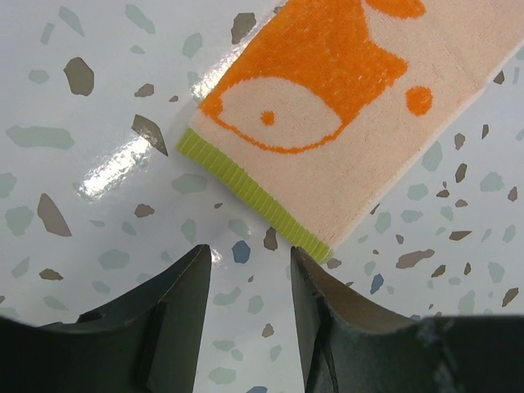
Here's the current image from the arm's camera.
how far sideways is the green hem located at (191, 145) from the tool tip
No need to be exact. left by 3 cm
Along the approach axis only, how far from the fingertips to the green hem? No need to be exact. 6 cm
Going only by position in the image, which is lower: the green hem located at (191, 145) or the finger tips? the finger tips
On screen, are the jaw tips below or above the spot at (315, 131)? below
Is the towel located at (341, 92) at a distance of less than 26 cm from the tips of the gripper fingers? yes
